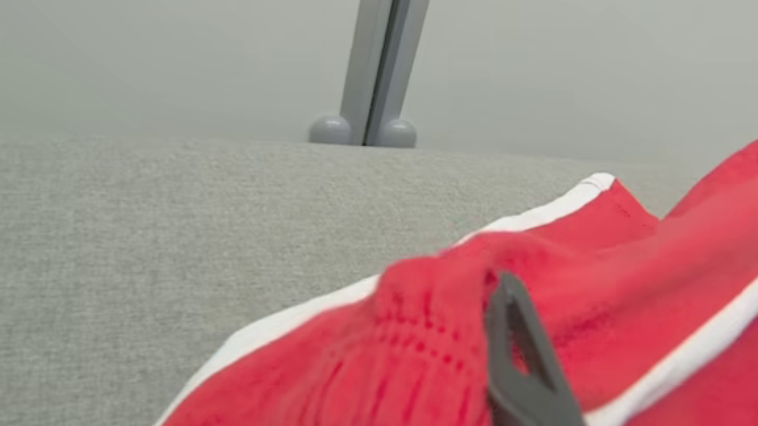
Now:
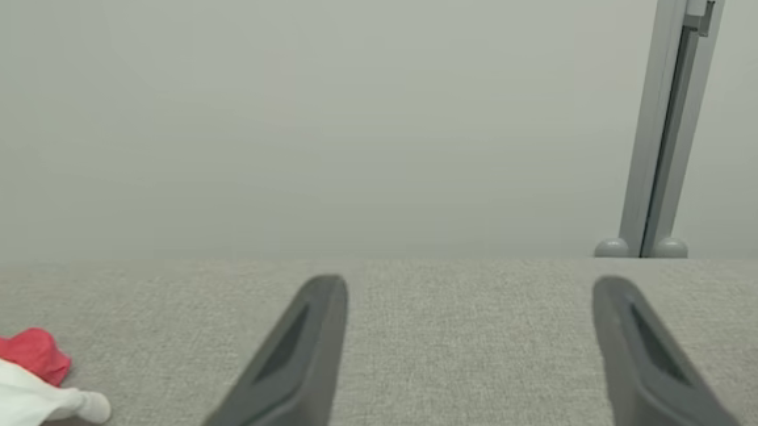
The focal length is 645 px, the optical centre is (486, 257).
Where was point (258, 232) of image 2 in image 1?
out of view
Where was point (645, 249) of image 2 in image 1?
[370, 131]
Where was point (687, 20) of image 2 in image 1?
out of view
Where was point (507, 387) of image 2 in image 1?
[91, 354]
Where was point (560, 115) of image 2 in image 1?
out of view
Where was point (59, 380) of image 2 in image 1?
out of view
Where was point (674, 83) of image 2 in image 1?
out of view
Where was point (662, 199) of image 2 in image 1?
[391, 72]
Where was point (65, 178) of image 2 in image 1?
out of view
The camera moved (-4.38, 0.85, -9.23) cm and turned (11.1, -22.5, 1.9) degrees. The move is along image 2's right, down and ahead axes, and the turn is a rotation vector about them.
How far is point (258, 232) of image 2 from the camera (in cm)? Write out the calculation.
Same point in image 1: out of view, so can't triangulate
Depth by eye ≈ 70.2 cm
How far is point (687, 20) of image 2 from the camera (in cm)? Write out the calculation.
Same point in image 1: out of view, so can't triangulate
Depth by eye ≈ 64.3 cm
